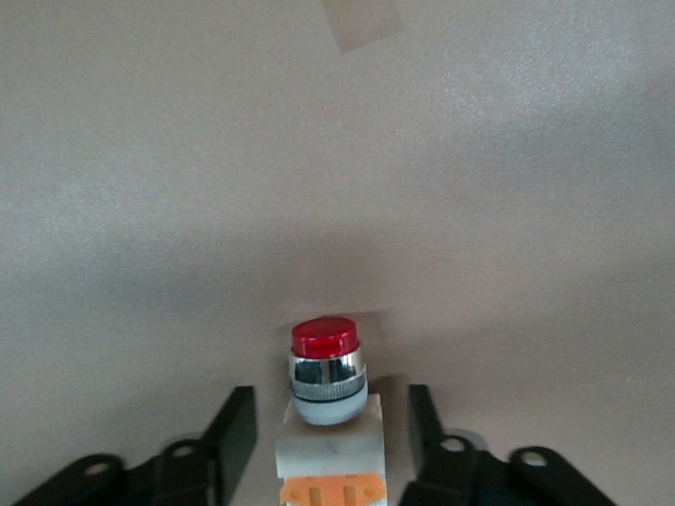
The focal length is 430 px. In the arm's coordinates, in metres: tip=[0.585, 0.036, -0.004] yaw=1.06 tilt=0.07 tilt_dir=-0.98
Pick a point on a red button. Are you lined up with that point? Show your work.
Red button: pixel (329, 418)
Where the gripper would land: (332, 406)
Error right in the picture ≈ 0.001 m
Error up in the picture ≈ 0.004 m
Picture right, in the arm's axes = (cos(yaw), sin(yaw)) = (cos(1.06), sin(1.06)) = (0.489, 0.872)
Picture up, in the arm's axes = (-sin(yaw), cos(yaw)) = (-0.872, 0.489)
Move = error right × picture right + error up × picture up = 0.001 × (0.489, 0.872) + 0.004 × (-0.872, 0.489) = (-0.003, 0.003) m
Target = tip + move = (0.585, 0.036) + (-0.003, 0.003) = (0.582, 0.039) m
Distance to move = √((-0.003)² + 0.003²) = 0.004 m
Lined up (within 0.02 m)? 0.004 < 0.02, so yes
